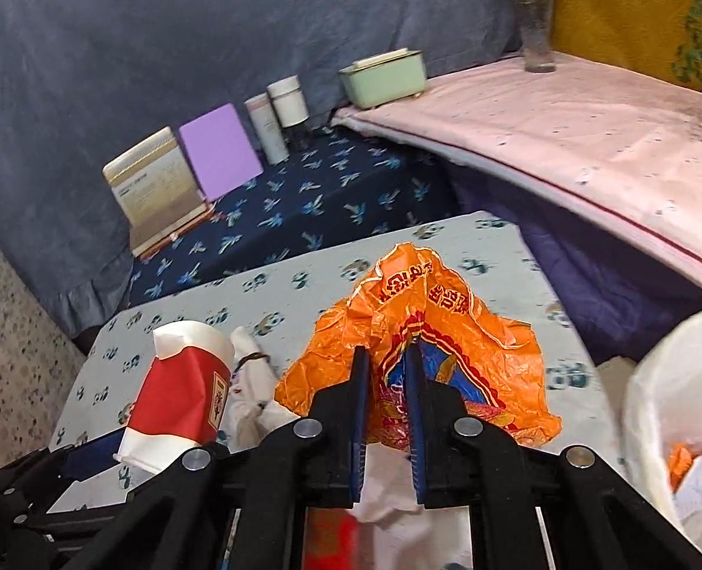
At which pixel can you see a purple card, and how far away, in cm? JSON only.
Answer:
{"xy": [220, 156], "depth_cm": 85.3}

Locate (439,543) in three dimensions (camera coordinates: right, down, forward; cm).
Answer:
(5.1, 16.6, 18.3)

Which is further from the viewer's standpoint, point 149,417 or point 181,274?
point 181,274

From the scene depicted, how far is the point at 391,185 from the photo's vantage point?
2.386 ft

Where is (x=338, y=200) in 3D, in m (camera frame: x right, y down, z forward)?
(-0.025, -0.161, 0.685)

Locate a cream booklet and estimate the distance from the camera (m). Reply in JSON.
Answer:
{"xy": [152, 185], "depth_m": 0.806}

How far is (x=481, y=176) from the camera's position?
27.10 inches

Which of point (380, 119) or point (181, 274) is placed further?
point (380, 119)

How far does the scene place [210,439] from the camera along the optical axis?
0.477 ft

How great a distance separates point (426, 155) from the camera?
0.721 metres

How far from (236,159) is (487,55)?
2.745 feet

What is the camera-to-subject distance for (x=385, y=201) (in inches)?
29.09

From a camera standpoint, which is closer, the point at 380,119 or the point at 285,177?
the point at 380,119

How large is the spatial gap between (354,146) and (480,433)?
0.865 metres

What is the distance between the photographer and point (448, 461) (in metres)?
0.069

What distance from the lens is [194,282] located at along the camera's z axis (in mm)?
610

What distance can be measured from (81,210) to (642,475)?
3.594ft

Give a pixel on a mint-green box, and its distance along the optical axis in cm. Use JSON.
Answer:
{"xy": [387, 77], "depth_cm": 75.3}

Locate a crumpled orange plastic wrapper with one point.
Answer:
(422,338)

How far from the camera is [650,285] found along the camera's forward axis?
0.434 m

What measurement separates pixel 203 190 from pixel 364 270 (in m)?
0.630
